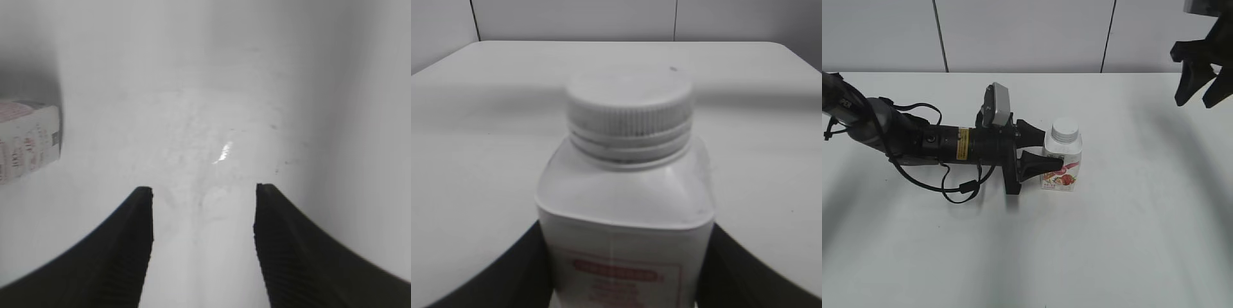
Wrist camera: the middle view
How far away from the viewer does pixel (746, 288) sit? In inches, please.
2.9 in.
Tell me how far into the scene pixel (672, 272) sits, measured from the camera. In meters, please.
0.089 m.
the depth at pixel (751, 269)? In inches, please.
3.1 in.
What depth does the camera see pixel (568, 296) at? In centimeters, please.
10.0 cm.
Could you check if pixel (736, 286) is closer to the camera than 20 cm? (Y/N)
Y.
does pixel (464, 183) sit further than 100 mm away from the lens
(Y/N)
Y.
